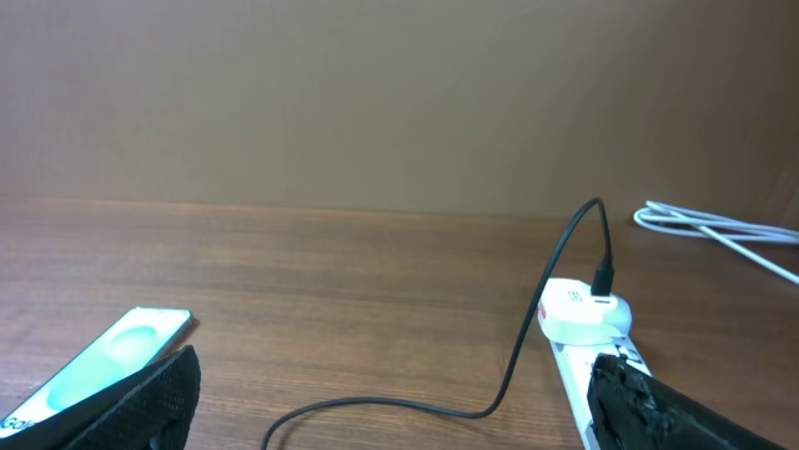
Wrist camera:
required lateral move for the phone at column 151, row 326 - left
